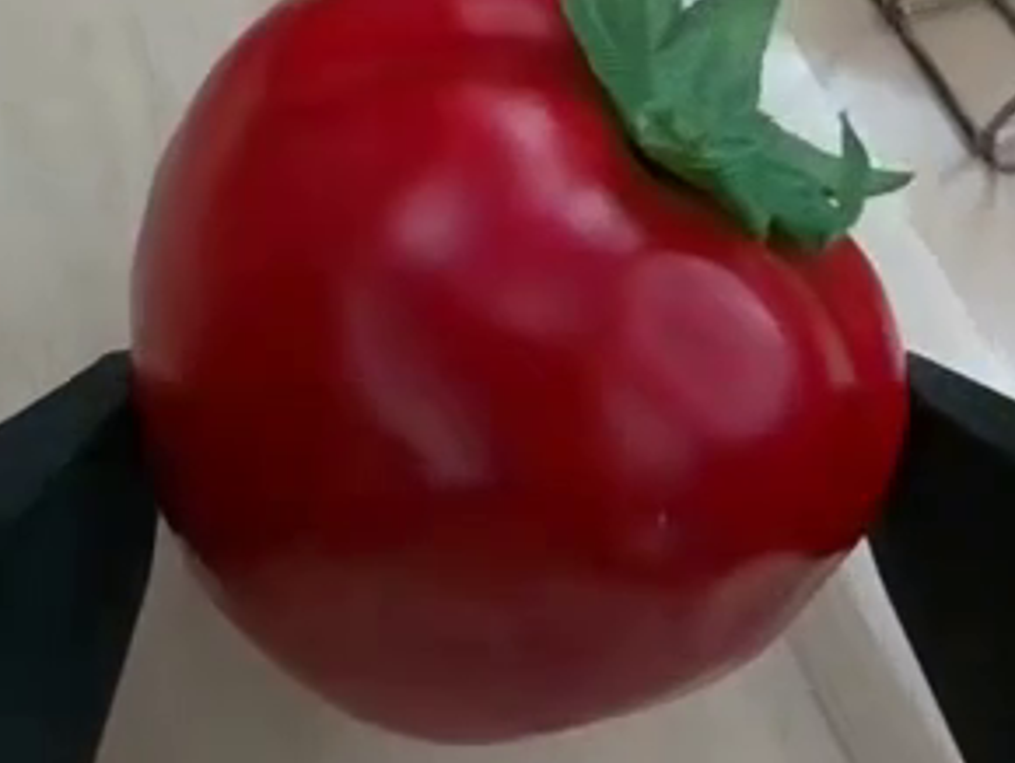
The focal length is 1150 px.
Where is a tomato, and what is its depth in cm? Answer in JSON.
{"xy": [523, 400], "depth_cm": 7.6}
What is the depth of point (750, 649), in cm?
8.7
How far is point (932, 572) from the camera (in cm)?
9.5
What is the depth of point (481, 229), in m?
0.077
